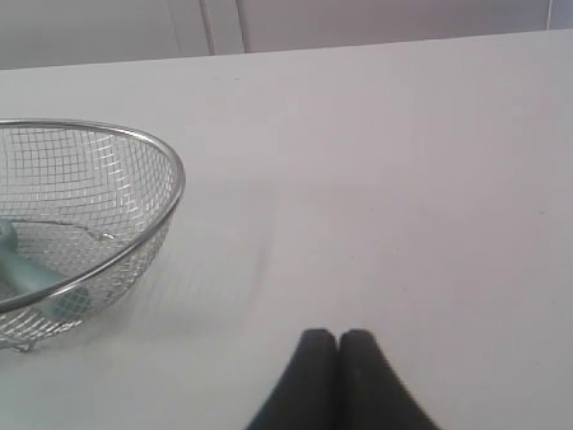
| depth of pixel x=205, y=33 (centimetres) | 106 |
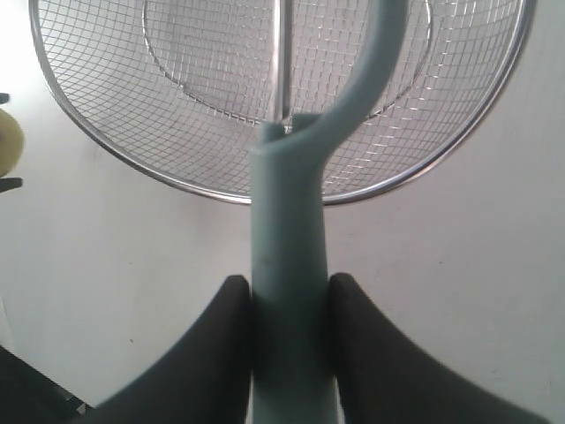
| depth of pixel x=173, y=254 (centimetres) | 35 |
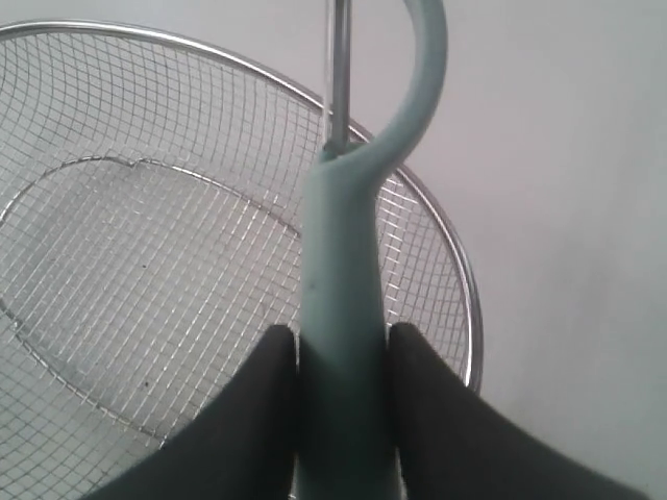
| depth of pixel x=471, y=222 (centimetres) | 28 |
